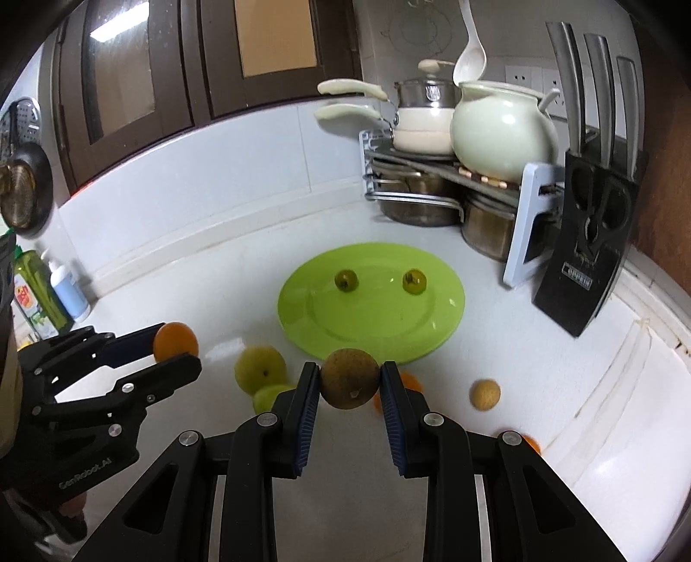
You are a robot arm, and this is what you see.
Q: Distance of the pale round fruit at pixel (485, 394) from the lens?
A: about 189 millimeters
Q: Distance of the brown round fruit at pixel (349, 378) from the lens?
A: about 108 millimeters
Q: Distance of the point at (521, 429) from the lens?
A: about 175 millimeters
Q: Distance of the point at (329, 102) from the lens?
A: about 445 millimeters
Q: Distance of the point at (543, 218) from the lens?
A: about 284 millimeters
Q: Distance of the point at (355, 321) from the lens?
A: about 296 millimeters
